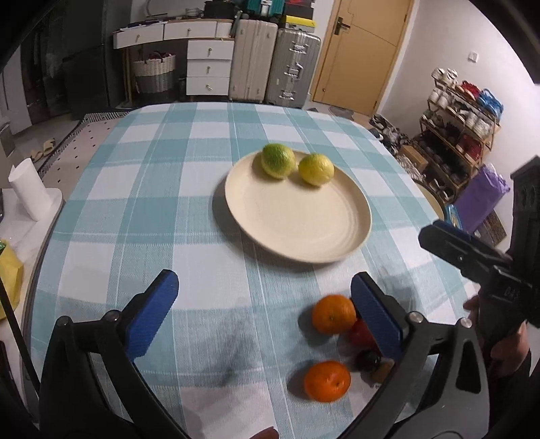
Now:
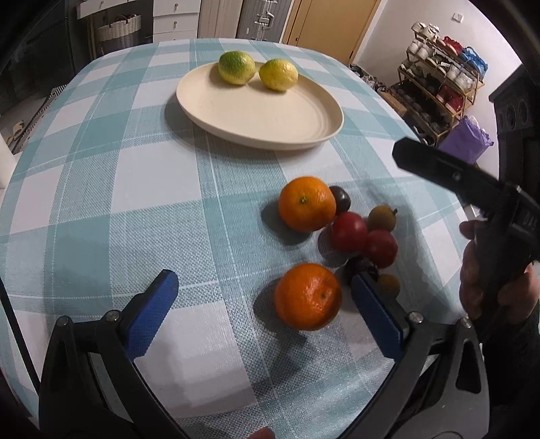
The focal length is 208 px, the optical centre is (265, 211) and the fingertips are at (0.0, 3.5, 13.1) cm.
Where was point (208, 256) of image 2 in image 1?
[256, 350]
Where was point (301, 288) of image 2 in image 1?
[323, 379]
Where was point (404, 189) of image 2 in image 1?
[417, 279]
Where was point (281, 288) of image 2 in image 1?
[310, 378]
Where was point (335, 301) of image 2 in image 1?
[345, 386]
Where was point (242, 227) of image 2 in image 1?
[283, 329]
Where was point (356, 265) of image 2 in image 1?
[364, 358]
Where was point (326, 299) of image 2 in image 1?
[339, 386]
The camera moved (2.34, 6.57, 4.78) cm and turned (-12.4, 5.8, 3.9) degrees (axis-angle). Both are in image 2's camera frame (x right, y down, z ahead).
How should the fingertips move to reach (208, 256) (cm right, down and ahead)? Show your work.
In image 1: (256, 350)
Lens distortion: too large to triangulate
Depth by eye: about 14.8 cm
Right of the camera: about -4.2 cm
Down from the camera: about 3.4 cm
Offset = (right, down, depth) - fingertips = (-4.2, 3.4, 14.8) - (0.0, 3.5, 13.1) = (-4.2, -0.1, 1.7) cm
If I closed now, would that point be between the fingertips? no
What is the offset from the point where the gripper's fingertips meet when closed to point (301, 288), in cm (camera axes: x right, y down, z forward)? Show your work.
In image 1: (323, 379)
Lens distortion: too large to triangulate
Depth by eye: about 11.7 cm
Right of the camera: about 2.2 cm
Down from the camera: about 4.6 cm
Offset = (right, down, depth) - fingertips = (2.2, 4.6, 11.7) - (0.0, 3.5, 13.1) = (2.2, 1.1, -1.4) cm
If I closed now, would that point be between the fingertips? maybe
